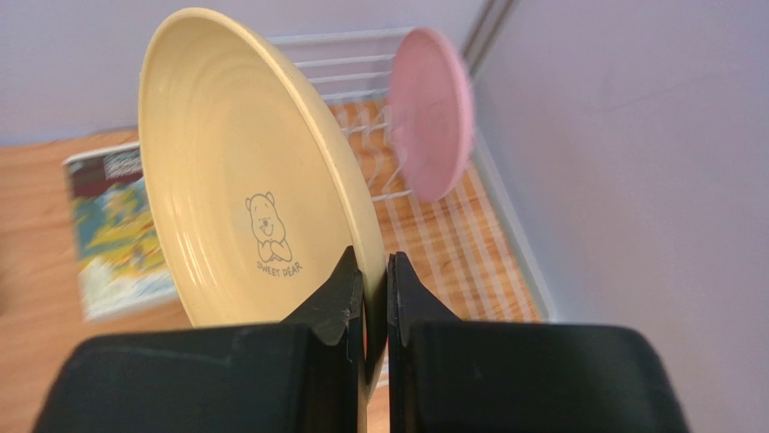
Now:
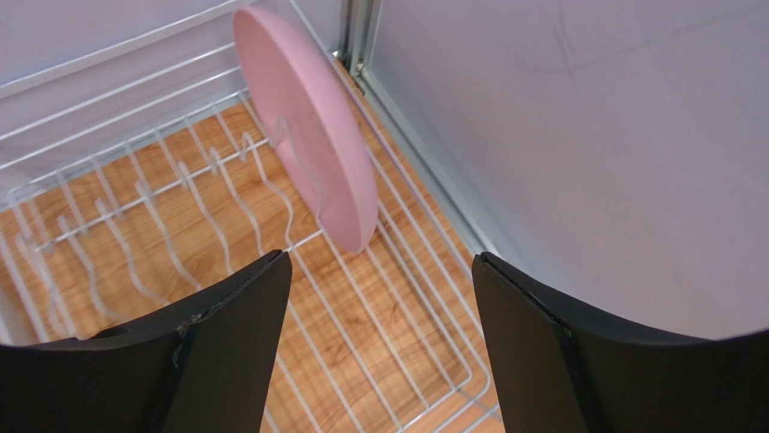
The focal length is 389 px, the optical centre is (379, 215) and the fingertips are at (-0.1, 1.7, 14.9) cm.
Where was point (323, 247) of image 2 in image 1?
[406, 206]
